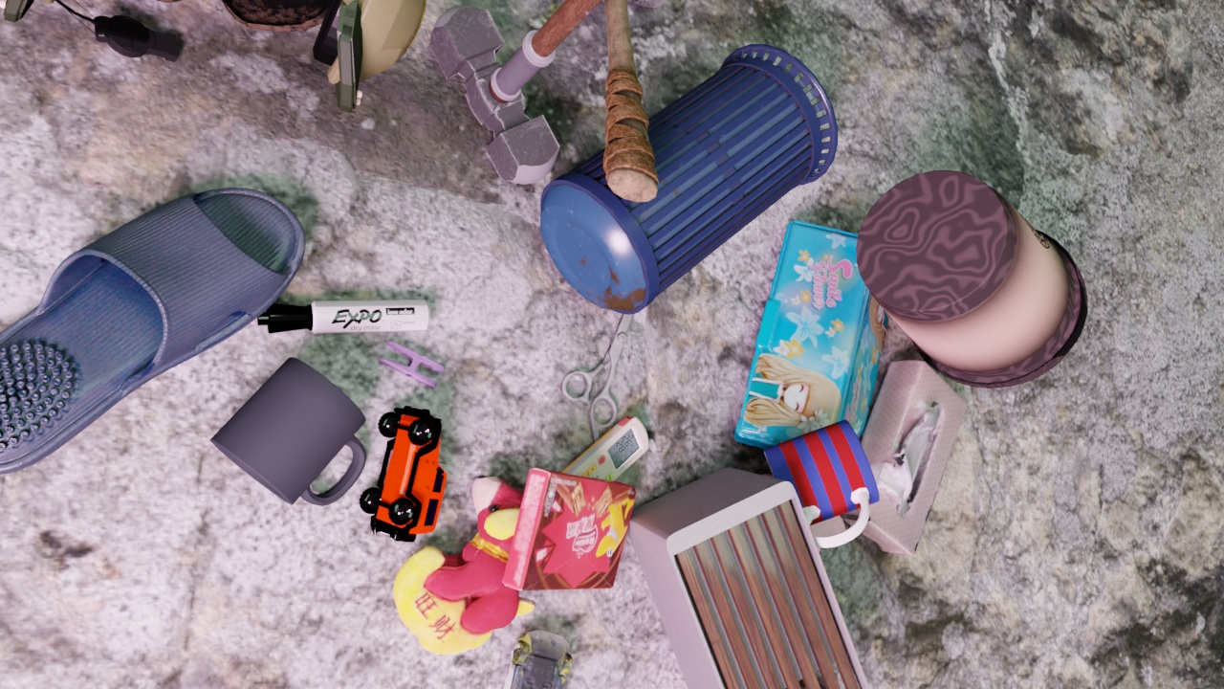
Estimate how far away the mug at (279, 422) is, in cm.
63.1
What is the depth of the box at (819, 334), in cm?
85.7
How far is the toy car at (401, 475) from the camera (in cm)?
66.4
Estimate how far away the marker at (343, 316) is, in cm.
66.9
